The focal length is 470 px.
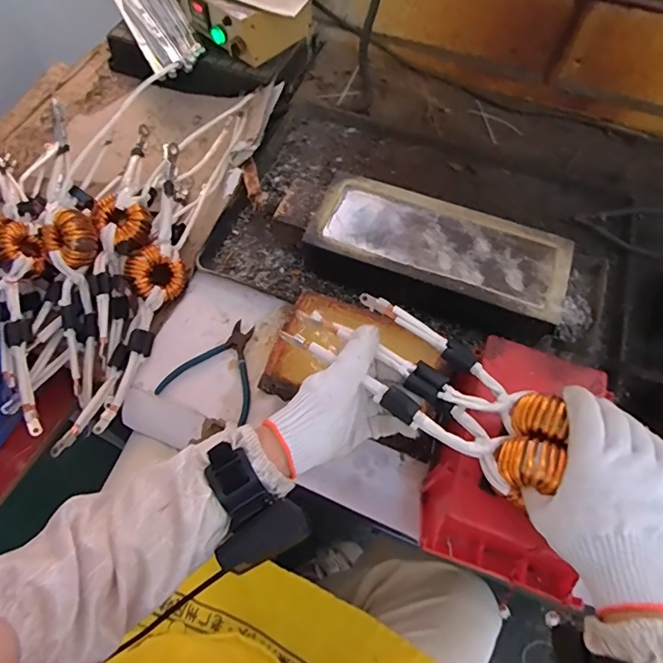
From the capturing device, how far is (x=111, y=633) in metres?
0.333

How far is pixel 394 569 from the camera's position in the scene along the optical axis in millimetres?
634

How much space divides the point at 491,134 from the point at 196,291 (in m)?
0.614

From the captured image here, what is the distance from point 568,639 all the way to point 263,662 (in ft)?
1.034

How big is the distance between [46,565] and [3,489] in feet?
1.397

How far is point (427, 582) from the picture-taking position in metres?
0.600

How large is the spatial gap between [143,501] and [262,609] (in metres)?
0.301

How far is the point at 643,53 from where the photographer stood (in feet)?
2.701

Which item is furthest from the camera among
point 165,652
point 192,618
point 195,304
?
point 195,304

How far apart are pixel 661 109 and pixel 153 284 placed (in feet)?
3.133

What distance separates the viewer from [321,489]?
532mm

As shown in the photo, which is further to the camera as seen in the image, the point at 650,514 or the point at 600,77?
the point at 600,77

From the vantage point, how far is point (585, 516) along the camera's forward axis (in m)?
0.341

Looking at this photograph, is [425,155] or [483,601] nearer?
[483,601]

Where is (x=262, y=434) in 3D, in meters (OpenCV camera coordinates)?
(-0.058, 0.086, 0.396)

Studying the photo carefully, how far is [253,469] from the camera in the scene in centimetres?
38.0

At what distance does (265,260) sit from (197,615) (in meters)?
0.469

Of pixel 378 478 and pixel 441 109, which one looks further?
pixel 441 109

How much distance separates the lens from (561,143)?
3.020 ft

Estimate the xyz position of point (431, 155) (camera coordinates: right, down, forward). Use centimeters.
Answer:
(17.3, -30.5, 82.1)

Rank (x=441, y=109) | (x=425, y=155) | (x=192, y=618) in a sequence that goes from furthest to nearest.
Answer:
(x=441, y=109)
(x=425, y=155)
(x=192, y=618)

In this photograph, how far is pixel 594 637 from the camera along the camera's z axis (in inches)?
12.70

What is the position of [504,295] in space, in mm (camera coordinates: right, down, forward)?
(217, -45, 593)
